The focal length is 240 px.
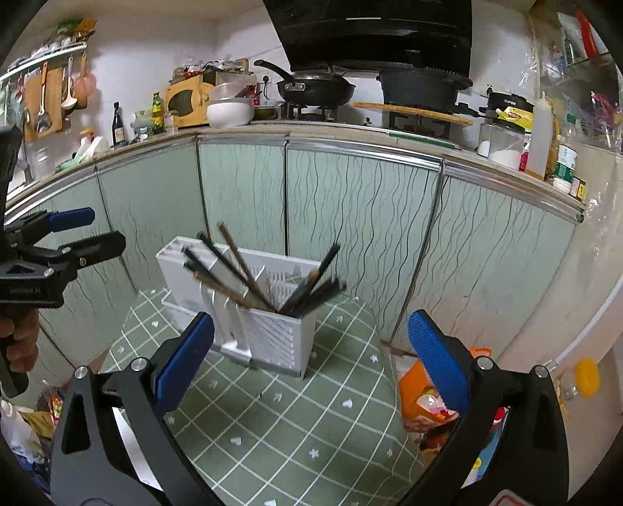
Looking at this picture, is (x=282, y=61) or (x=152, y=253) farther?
(x=282, y=61)

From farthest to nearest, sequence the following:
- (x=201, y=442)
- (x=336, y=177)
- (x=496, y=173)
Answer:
(x=336, y=177)
(x=496, y=173)
(x=201, y=442)

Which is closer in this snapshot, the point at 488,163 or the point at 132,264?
the point at 488,163

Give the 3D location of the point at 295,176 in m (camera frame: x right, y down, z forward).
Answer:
(-0.040, -0.224, 0.709)

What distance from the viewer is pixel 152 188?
74.7 cm

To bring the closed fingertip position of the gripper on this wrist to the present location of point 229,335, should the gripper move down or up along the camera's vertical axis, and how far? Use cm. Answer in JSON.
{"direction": "down", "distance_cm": 9.2}

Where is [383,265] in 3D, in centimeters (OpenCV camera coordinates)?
(22.5, 4.8, 69.4)

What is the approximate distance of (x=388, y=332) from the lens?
801 millimetres

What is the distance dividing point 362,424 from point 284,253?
26.31 inches

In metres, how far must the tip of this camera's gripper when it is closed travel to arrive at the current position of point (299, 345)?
0.17

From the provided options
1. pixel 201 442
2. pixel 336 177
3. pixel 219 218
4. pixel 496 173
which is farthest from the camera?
pixel 219 218

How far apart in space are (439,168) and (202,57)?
1640 millimetres

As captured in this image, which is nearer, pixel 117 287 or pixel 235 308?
pixel 235 308

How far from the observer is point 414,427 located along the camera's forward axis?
500mm

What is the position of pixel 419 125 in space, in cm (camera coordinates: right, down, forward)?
(40.5, -45.1, 72.3)

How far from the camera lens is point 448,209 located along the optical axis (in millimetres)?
510

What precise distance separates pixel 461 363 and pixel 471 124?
0.74m

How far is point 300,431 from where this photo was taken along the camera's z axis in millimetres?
270

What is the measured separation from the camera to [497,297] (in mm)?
520

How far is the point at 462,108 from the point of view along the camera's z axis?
549mm

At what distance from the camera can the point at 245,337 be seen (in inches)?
12.16

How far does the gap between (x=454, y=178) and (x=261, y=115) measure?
0.80 metres

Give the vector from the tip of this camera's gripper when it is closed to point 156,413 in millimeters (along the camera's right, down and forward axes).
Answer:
(-46, 12, -83)

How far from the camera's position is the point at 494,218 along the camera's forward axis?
45.3 cm

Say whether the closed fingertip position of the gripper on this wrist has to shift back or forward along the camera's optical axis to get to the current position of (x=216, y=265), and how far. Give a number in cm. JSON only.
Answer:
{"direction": "forward", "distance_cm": 17.5}

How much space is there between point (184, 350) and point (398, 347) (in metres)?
0.88

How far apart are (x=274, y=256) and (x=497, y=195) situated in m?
0.52
